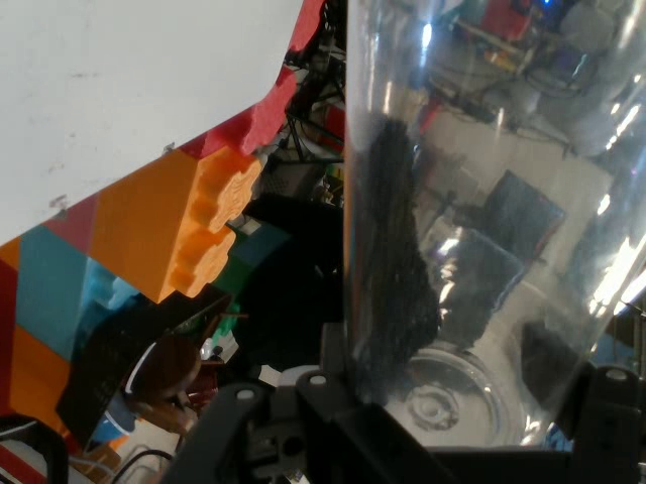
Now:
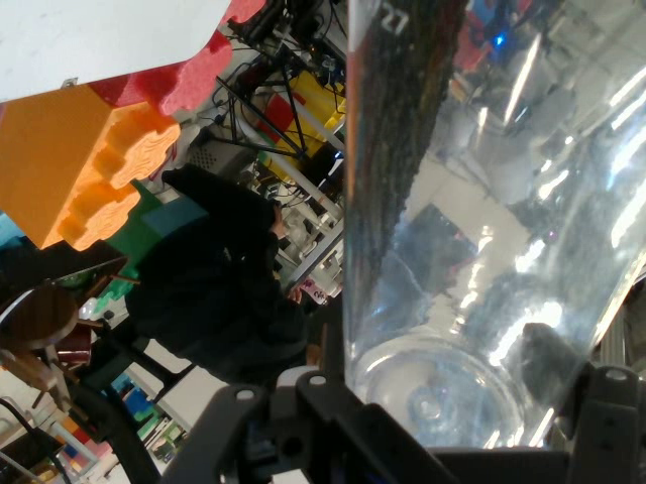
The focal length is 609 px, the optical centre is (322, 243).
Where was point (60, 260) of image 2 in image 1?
[172, 309]
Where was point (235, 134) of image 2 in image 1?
[301, 153]
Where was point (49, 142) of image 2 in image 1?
[147, 204]
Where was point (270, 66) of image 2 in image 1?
[321, 80]
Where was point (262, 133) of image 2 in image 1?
[326, 146]
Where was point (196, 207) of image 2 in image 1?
[278, 232]
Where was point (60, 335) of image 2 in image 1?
[188, 379]
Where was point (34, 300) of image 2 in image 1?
[159, 352]
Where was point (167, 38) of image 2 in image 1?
[241, 85]
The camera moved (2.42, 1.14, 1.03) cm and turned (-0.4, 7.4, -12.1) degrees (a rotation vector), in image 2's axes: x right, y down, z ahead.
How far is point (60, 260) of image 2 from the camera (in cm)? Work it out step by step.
In image 1: (172, 309)
Lens distortion: small
With the camera's turn undone = (172, 309) rotated by (0.4, -7.4, 12.1) degrees = (75, 265)
Parallax in x = 75 - 60 = 15 px
Pixels from centre = 75 - 322 = -247 px
Depth = (focal length × move right - pixels from centre × move ahead) / parallax = (609 × 2.42 - (-247) × 1.03) / 15 = (1473.78 - (-254.41)) / 15 = 1728.19 / 15 = 115.2 cm
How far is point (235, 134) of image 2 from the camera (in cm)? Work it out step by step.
In image 1: (301, 153)
Lens distortion: small
With the camera's turn undone = (301, 153) rotated by (0.4, -7.4, 12.1) degrees = (242, 137)
Parallax in x = 242 - 235 = 7 px, too small to triangulate
Estimated depth ≈ 228.2 cm
